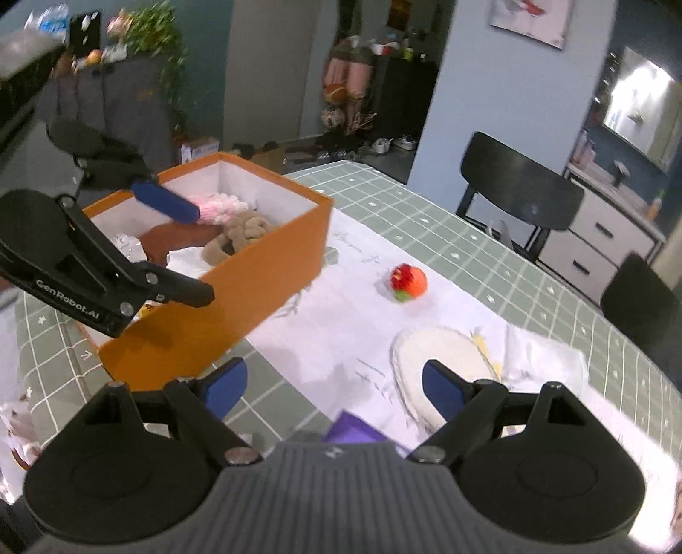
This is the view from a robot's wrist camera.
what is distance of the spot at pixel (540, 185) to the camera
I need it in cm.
I'd estimate 79.9 cm.
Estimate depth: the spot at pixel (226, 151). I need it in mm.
It's roughly 2205 mm from the lens.
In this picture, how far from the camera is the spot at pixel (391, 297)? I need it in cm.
Depth: 43.3 cm.
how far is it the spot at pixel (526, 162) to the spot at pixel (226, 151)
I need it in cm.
Just about 211.3 cm.
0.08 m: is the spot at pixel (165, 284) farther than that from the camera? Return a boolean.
true
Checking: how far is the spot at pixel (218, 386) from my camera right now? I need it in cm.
Somewhere near 10.6 cm.
